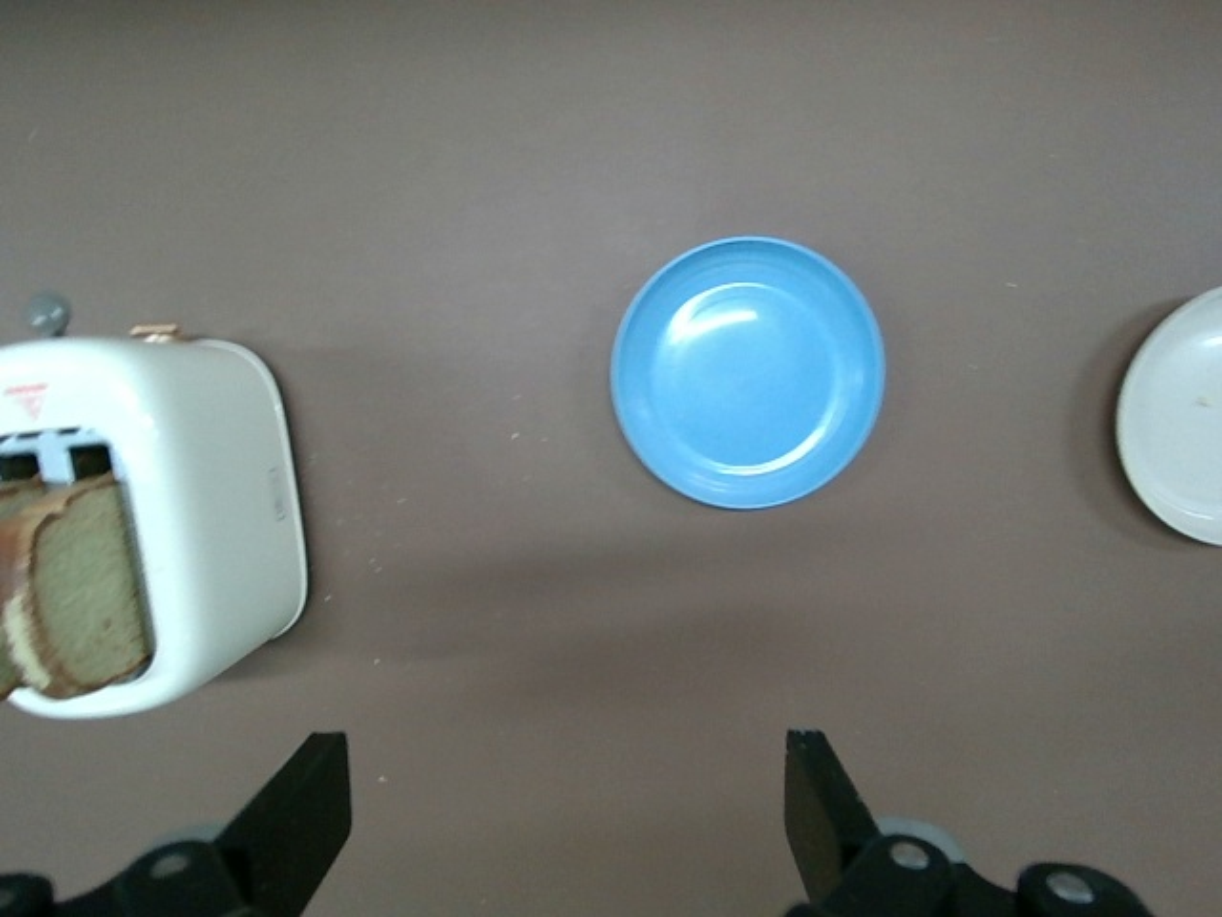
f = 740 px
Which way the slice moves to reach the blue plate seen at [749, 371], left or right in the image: right.
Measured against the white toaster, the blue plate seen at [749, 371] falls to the right in the image.
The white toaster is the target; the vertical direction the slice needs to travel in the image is up.
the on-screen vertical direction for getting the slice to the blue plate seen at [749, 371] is up
